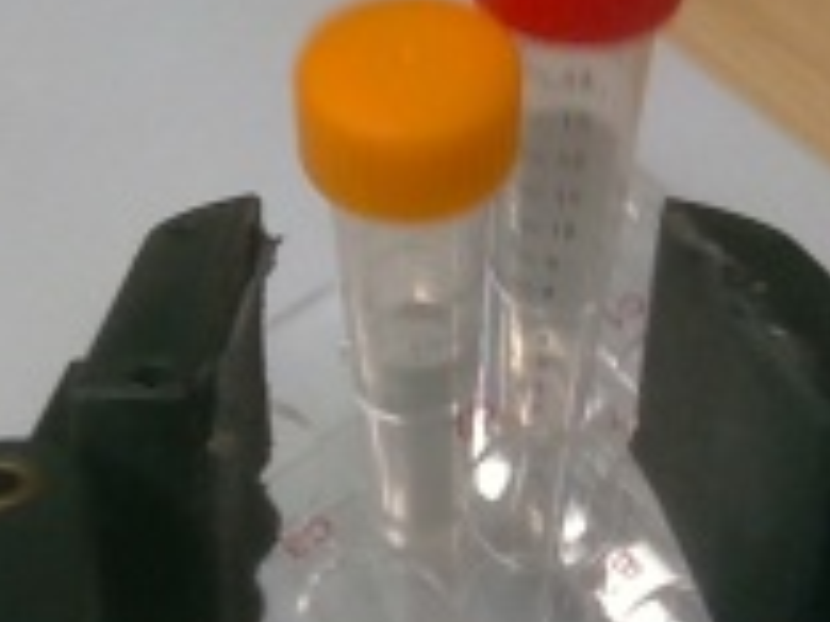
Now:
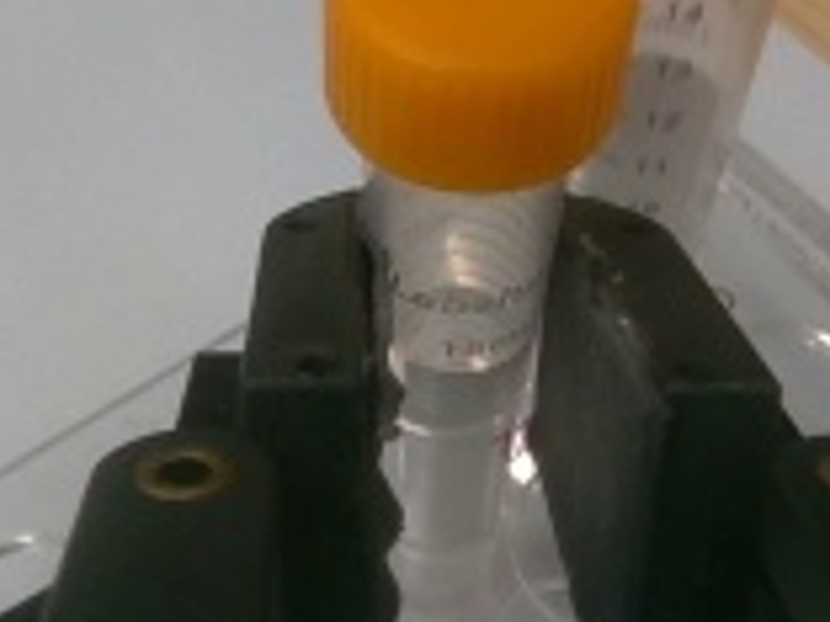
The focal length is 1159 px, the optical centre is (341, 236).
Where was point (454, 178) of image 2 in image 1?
[397, 213]
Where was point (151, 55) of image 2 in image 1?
[148, 119]
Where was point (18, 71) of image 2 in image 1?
[28, 137]
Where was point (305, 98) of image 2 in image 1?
[288, 153]
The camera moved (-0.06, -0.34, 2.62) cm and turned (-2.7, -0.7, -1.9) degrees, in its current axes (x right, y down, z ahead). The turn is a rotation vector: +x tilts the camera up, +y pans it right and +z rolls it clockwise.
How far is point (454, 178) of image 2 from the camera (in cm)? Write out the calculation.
In image 1: (397, 213)
Lens distortion: small
Without the rotation = (397, 213) rotated by (2.7, 0.7, 1.9) degrees = (413, 160)
Disparity in x = 413 - 454 = -41 px
Pixels from centre = 413 - 341 = 72 px
Depth = (focal length · move right - pixels from centre · move ahead) / disparity = (1159 · (-0.06) - 72 · 2.62) / (-41) = (-69.54 - 188.64) / (-41) = -258.18 / (-41) = 6.3 cm
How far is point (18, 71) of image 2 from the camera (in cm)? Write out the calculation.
In image 1: (28, 137)
Lens distortion: small
Without the rotation = (28, 137) rotated by (2.7, 0.7, 1.9) degrees = (46, 72)
Disparity in x = 46 - 18 = 28 px
Pixels from centre = 46 - 341 = -295 px
Depth = (focal length · move right - pixels from centre · move ahead) / disparity = (1159 · (-0.06) - (-295) · 2.62) / 28 = (-69.54 - (-772.9)) / 28 = 703.36 / 28 = 25.1 cm
